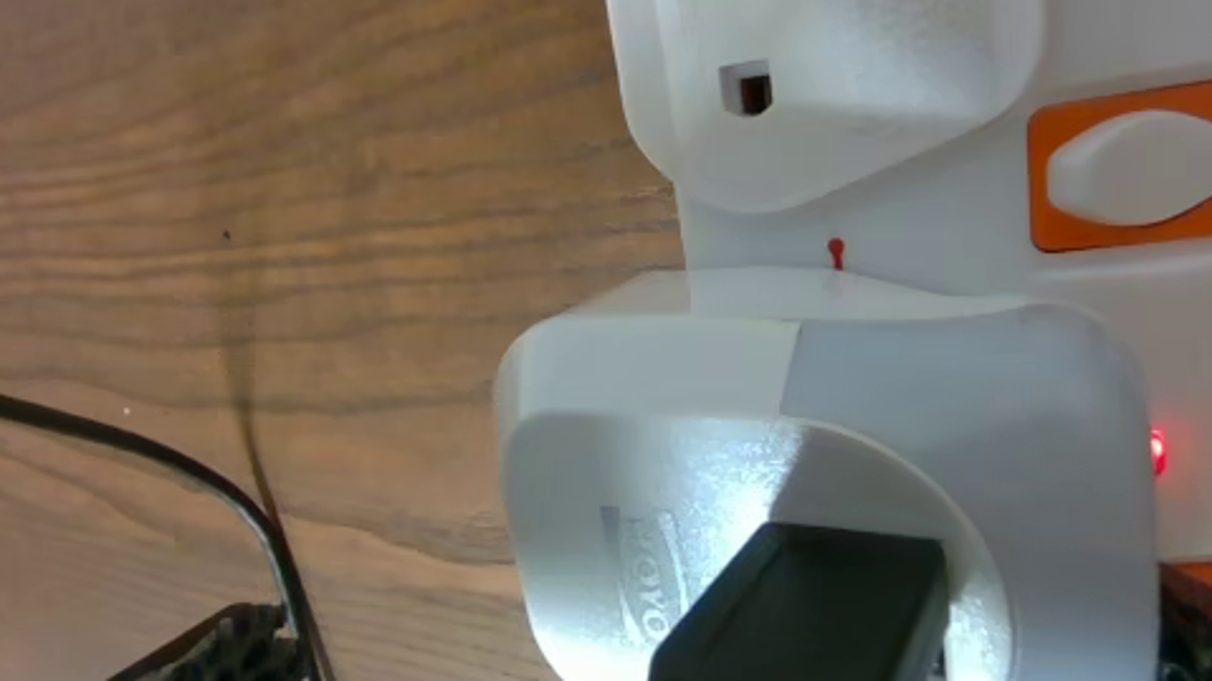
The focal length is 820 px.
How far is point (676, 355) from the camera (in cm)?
8.1
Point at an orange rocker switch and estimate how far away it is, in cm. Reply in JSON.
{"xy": [1142, 160], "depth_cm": 8.3}
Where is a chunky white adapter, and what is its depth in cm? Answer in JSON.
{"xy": [813, 477], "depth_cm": 7.2}
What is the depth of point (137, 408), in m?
0.230
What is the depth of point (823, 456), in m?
0.071
